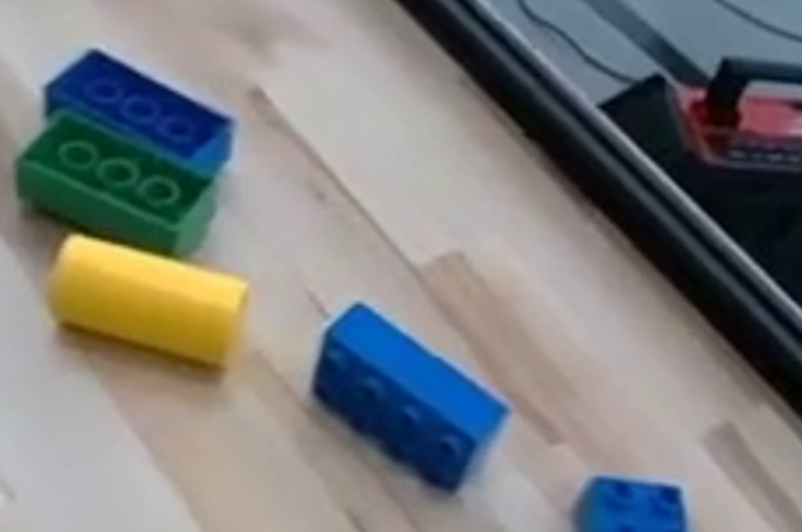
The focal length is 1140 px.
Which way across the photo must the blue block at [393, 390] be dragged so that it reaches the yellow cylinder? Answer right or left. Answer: left
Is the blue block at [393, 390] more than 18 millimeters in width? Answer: yep
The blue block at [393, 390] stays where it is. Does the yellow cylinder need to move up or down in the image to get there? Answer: down
